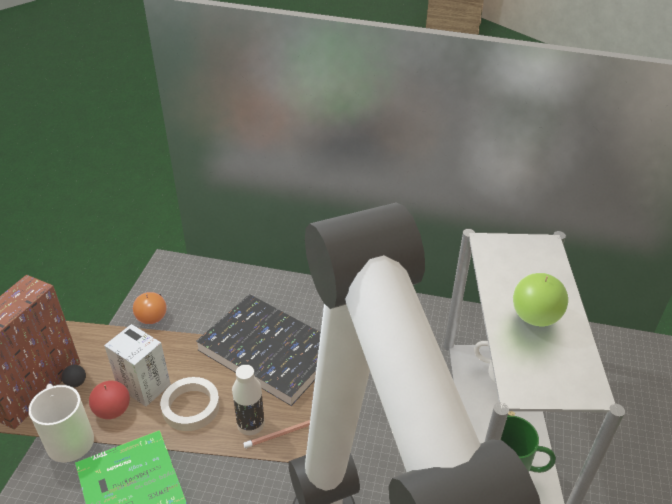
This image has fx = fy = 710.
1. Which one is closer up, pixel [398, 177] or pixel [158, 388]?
Pixel [158, 388] is in front.
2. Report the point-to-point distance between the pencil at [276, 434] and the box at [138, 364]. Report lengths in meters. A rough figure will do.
~0.3 m
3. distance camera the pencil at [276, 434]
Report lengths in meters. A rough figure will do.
It's 1.3 m away.
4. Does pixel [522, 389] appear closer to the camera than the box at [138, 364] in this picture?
yes
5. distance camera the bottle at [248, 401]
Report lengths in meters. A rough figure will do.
Estimated at 1.2 m.
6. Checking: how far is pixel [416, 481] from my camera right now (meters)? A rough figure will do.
It's roughly 0.5 m from the lens.
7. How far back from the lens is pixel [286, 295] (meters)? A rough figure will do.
Somewhere near 1.6 m.
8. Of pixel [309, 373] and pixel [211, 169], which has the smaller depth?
Pixel [309, 373], it seems.
